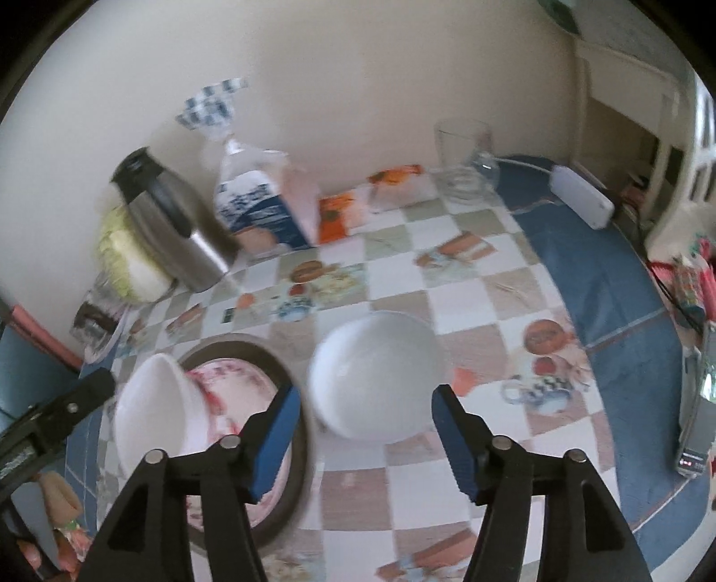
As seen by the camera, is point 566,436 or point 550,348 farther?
point 550,348

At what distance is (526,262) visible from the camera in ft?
0.94

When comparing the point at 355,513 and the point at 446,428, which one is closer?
the point at 446,428

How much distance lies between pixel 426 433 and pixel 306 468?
11.0cm

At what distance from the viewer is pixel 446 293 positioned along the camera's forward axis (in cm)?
29.8

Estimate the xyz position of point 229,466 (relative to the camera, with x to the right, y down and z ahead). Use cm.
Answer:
(-3.8, 4.3, 6.4)

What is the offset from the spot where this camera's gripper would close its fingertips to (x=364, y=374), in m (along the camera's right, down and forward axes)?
(0.000, 0.018, 0.119)

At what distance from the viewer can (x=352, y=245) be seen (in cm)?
38.0

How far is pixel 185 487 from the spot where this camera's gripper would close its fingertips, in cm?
9.1

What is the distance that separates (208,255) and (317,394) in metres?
0.33

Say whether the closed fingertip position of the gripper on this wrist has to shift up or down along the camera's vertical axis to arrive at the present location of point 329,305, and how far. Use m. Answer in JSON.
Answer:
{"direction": "up", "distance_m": 0.049}

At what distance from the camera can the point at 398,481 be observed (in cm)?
20.9

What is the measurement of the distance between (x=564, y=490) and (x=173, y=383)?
0.791 feet

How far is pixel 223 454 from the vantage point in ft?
0.22

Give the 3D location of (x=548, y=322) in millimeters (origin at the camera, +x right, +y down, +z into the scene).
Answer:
(197, 7, 243)

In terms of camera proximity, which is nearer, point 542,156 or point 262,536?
point 262,536

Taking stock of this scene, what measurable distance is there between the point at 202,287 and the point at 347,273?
0.28 metres

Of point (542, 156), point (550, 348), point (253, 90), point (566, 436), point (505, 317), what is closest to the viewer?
point (566, 436)

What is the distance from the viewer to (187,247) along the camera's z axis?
370 millimetres

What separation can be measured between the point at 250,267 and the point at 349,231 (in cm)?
17.8

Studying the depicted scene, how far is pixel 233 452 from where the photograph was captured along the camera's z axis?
6.8cm

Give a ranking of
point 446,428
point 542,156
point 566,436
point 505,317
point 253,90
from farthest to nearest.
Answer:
point 542,156, point 253,90, point 505,317, point 566,436, point 446,428

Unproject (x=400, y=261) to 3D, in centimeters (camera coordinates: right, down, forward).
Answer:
(4.8, -6.8, 33.9)

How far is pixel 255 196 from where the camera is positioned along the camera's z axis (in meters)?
0.32

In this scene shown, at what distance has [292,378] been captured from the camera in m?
0.22

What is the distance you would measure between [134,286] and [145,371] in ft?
1.10

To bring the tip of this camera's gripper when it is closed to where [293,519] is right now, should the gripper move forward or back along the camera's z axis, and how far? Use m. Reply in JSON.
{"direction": "forward", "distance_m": 0.028}
